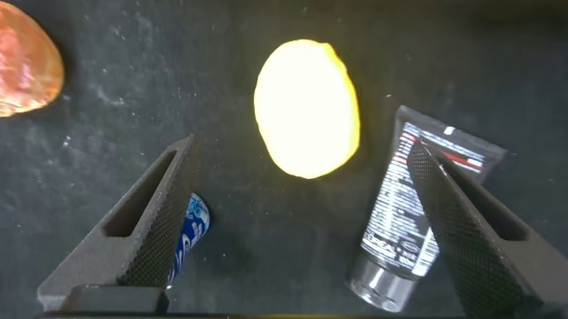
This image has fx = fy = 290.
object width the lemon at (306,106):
5.7 cm
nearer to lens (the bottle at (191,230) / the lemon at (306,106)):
The lemon
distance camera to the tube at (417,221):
18.3 cm
